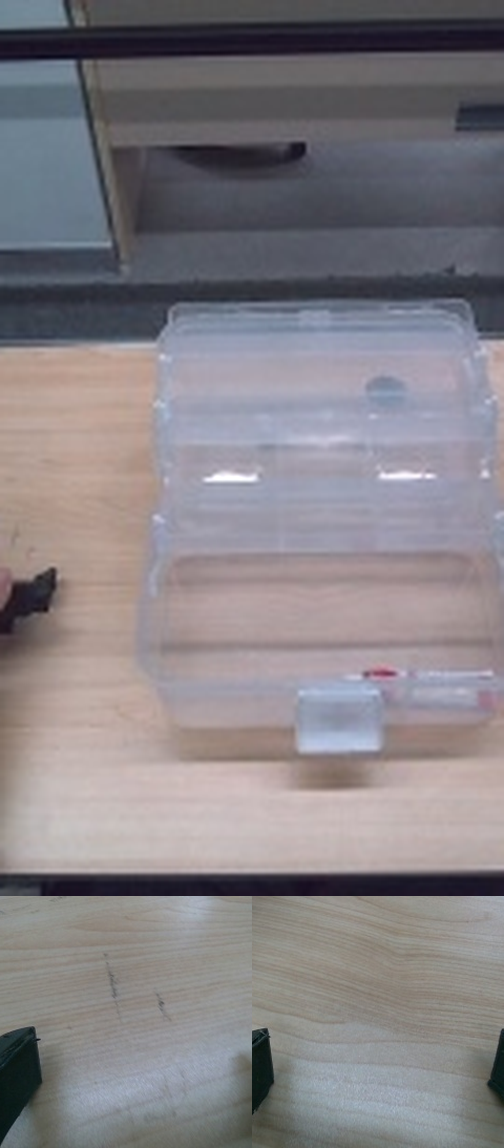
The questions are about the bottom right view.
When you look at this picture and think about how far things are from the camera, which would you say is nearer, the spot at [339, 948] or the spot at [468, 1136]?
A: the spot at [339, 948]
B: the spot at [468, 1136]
B

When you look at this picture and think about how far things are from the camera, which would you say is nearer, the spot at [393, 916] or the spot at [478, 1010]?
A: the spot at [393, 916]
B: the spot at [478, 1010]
B

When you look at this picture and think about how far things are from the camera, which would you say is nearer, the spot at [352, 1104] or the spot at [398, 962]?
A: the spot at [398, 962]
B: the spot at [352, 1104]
B

